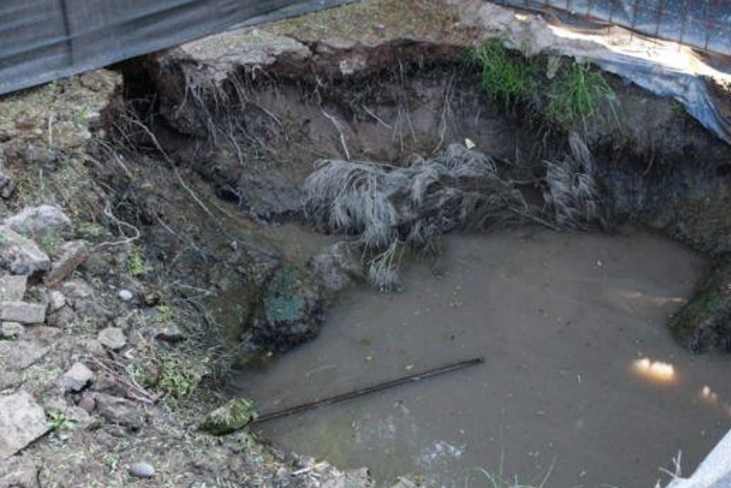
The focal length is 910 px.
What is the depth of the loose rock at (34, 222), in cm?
389.3
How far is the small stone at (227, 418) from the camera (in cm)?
356.1
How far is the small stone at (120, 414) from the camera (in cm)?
327.7
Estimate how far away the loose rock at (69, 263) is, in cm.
378.1
